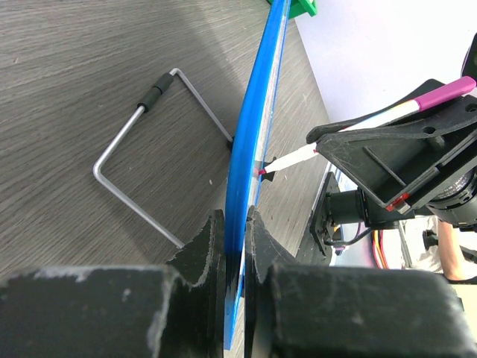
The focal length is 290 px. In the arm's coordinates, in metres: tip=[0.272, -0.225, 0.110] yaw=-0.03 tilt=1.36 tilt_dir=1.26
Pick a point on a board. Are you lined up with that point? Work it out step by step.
Board: at (254, 126)
Spot straight below the gripper: (121, 235)
Gap right in the picture ≈ -0.039 m (as if seen from straight overhead; perspective puts the point's pixel right of the landing spot)
Gap up in the picture ≈ 0.020 m
Picture right, in the arm's axes = (cos(yaw), sin(yaw)) = (cos(-0.03), sin(-0.03)) = (1.000, -0.030)
Picture up, in the arm's axes = (-sin(yaw), cos(yaw)) = (0.030, 1.000)
Move = gap right · picture right + gap up · picture up = -0.039 · (1.000, -0.030) + 0.020 · (0.030, 1.000) = (-0.038, 0.021) m
New position = tip + move = (0.272, -0.225) + (-0.038, 0.021) = (0.234, -0.204) m
Length of the move = √((-0.038)² + 0.021²) = 0.043 m
Lined up (within 0.02 m)? 0.043 ≥ 0.02, so no
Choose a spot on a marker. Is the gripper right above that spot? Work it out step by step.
Marker: at (464, 85)
Spot straight below the gripper: (121, 235)
Gap right in the picture ≈ 0.130 m
Gap up in the picture ≈ 0.106 m
Picture right, in the arm's axes = (cos(yaw), sin(yaw)) = (cos(-0.03), sin(-0.03)) = (1.000, -0.030)
Picture up, in the arm's axes = (-sin(yaw), cos(yaw)) = (0.030, 1.000)
Move = gap right · picture right + gap up · picture up = 0.130 · (1.000, -0.030) + 0.106 · (0.030, 1.000) = (0.133, 0.102) m
New position = tip + move = (0.272, -0.225) + (0.133, 0.102) = (0.405, -0.123) m
Length of the move = √(0.133² + 0.102²) = 0.168 m
Lined up (within 0.02 m)? 0.168 ≥ 0.02, so no
